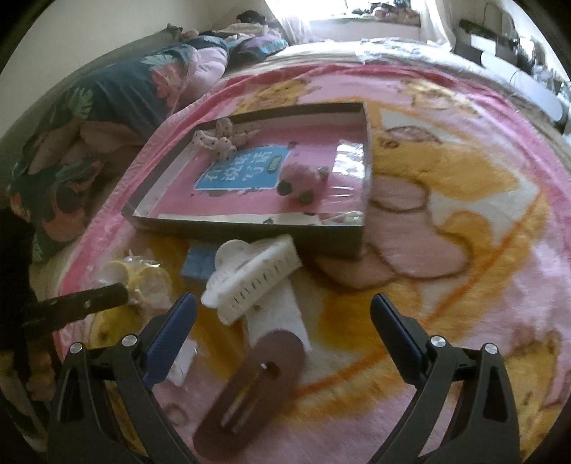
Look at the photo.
(1) How far off is the spot at x=344, y=120 from whoever took this picture? Use cm. Use a full sentence.
Solution: The image puts the spot at x=344, y=120 at a depth of 27.6 centimetres.
(2) How far off is the spot at x=223, y=294 from whoever took this picture? Use cm. Use a full sentence.
Solution: The image puts the spot at x=223, y=294 at a depth of 13.1 centimetres.
(3) How far off is the spot at x=395, y=80 from whoever took this picture? Use cm. Use a full sentence.
Solution: The image puts the spot at x=395, y=80 at a depth of 38.2 centimetres.
(4) How far off is the spot at x=104, y=193 from whoever took this picture? Use cm. Use a full sentence.
Solution: The image puts the spot at x=104, y=193 at a depth of 43.9 centimetres.
(5) How far off is the spot at x=150, y=162 from whoever took this picture? Use cm. Use a full sentence.
Solution: The image puts the spot at x=150, y=162 at a depth of 40.2 centimetres.
(6) How far off is the spot at x=134, y=271 from whoever took this picture? Use cm. Use a full sentence.
Solution: The image puts the spot at x=134, y=271 at a depth of 16.5 centimetres.
(7) How far is the spot at x=344, y=120 away from the spot at x=107, y=186? Use cm. Use a full sentence.
Solution: distance from the spot at x=344, y=120 to the spot at x=107, y=186 is roughly 60.5 centimetres
